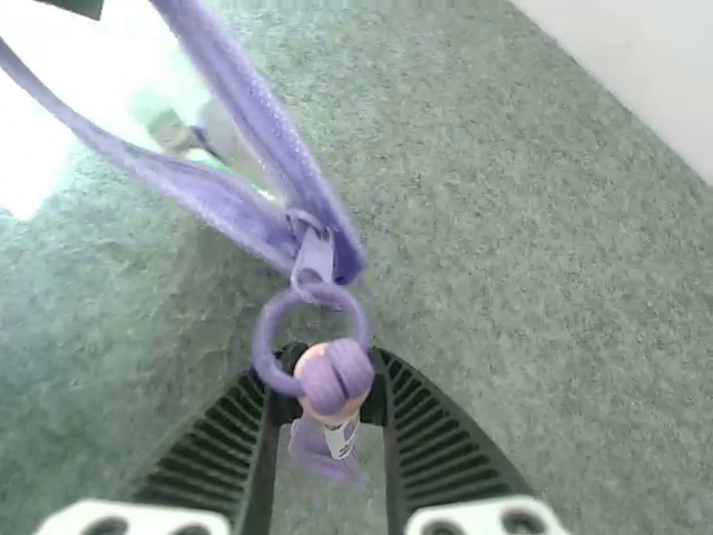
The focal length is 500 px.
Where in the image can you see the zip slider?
[313, 251]

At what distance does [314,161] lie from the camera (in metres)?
0.349

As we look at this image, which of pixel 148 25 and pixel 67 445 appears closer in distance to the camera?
pixel 67 445

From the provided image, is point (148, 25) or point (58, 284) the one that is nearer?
point (58, 284)

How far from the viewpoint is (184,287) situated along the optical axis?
29.7 centimetres

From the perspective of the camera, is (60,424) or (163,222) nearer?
(60,424)

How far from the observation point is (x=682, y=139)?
16.96 inches

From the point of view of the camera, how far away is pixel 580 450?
0.310 metres

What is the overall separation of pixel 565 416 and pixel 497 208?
0.487 ft

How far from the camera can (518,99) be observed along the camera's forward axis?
416 mm

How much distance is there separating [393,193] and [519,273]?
0.104m

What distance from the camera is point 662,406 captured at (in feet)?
1.095

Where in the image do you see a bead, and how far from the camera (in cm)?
(324,373), 11.0 cm

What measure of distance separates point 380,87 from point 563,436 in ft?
0.913

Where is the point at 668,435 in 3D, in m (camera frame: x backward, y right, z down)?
(-0.327, 0.196, 0.108)

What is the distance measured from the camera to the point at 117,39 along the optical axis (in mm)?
352

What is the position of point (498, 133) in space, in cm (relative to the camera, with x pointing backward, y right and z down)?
(-39.7, 10.4, -10.7)

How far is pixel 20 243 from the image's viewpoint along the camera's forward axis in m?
0.285

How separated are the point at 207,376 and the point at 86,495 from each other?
7.9 cm
